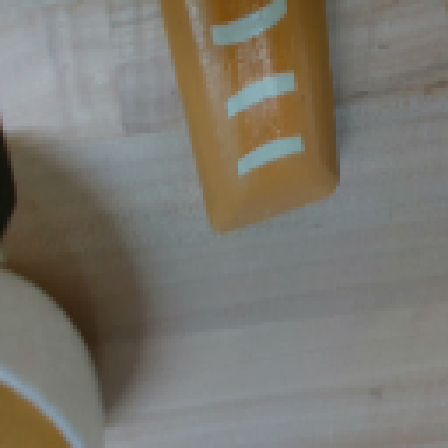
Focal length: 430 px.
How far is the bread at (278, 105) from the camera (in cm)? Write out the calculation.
Physical size ≈ 4.4 cm
Edges: (188, 116), (331, 100)
Size in the image = √((331 − 188)² + (116 − 100)²) = 144 px
Depth = focal length × physical size / size in the image = 430 × 4.4 / 144 = 13.1 cm
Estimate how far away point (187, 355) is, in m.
0.19
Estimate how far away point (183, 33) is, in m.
0.12
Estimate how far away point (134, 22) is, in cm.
13.8
